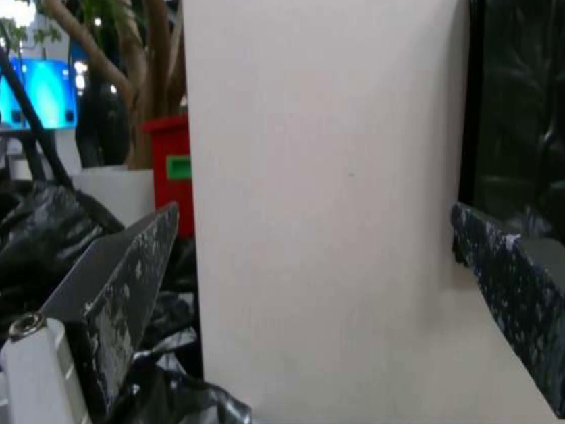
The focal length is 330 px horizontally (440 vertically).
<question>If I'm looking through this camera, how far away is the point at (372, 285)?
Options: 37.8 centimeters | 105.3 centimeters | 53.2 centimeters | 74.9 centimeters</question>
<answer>53.2 centimeters</answer>
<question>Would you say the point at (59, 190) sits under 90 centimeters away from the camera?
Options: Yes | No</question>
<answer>Yes</answer>
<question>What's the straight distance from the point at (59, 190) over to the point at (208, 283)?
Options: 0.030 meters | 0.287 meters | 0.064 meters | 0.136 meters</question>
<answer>0.287 meters</answer>
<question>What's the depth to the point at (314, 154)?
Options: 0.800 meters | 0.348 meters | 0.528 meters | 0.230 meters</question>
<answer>0.528 meters</answer>
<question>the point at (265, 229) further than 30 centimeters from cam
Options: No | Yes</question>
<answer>Yes</answer>
